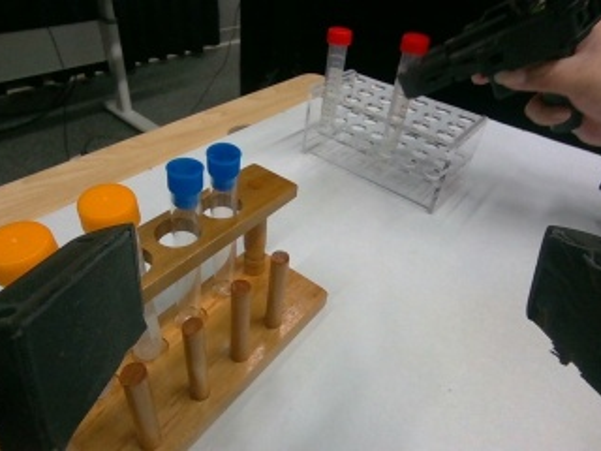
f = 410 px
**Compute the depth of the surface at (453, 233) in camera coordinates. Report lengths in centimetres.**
About 35.8 centimetres from the camera.

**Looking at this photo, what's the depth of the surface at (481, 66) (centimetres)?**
Somewhere near 29.9 centimetres.

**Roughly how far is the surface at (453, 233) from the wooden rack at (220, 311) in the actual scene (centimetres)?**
I get 21.7 centimetres.

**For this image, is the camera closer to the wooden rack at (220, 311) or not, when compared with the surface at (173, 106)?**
yes

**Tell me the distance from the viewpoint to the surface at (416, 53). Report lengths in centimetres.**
It's roughly 32.7 centimetres from the lens.

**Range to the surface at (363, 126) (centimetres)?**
That's 38.3 centimetres.

